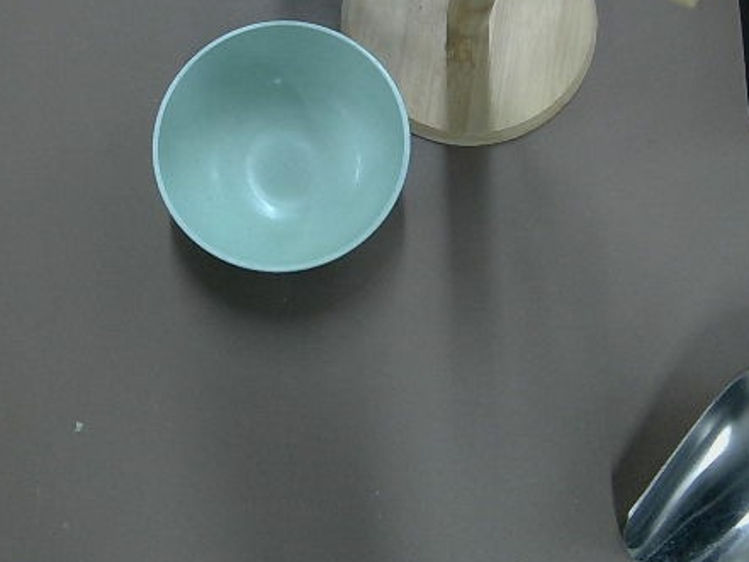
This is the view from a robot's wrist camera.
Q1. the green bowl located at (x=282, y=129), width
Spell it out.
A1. thirteen centimetres

